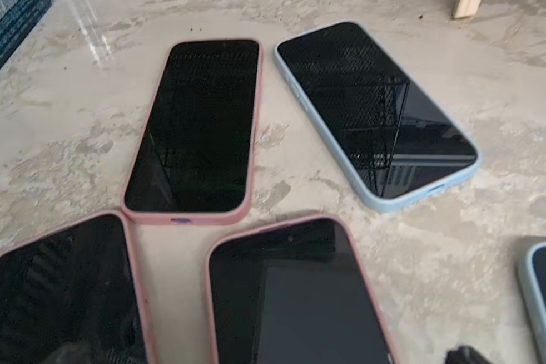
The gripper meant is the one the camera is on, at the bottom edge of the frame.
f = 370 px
fingertips—the pink-cased phone at (197, 128) distance? Report lengths in meters. Digits only.
0.163

Looking at this frame, how far are the fingertips from the blue-cased phone at (377, 116)? Report lengths in meters. Digits only.
0.167

